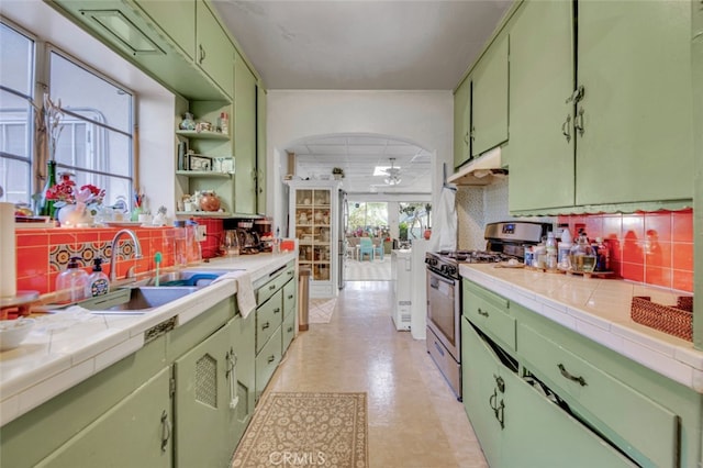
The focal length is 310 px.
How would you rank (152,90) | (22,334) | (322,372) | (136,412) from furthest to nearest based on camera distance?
(322,372) → (152,90) → (136,412) → (22,334)

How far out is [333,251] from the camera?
18.0 feet

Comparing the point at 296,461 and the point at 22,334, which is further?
the point at 296,461

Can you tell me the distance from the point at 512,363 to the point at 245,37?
2818 mm

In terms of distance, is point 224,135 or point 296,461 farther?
point 224,135

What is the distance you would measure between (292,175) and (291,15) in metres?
3.36

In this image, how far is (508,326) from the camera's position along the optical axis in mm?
1405

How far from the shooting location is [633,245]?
1.45 metres

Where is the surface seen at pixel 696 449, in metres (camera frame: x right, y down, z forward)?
(0.68, 0.42, 0.61)

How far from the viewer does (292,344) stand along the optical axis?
3.18 meters

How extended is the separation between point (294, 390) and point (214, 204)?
152 cm

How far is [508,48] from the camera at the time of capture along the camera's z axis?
2.04 m

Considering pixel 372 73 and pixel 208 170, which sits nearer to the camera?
pixel 208 170

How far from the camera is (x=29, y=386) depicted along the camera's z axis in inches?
22.6

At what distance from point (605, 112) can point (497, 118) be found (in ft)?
3.70

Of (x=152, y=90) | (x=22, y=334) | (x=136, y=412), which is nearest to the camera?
(x=22, y=334)

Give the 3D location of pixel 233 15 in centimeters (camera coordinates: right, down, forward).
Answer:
(-82, -152, 216)

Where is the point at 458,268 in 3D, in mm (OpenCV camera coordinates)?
(729, 235, 2113)

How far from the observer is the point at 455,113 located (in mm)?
3215

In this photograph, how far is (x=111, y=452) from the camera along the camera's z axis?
785 millimetres

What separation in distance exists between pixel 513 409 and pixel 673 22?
143 centimetres

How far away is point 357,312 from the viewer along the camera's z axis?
14.4ft

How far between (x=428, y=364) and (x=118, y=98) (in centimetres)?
308
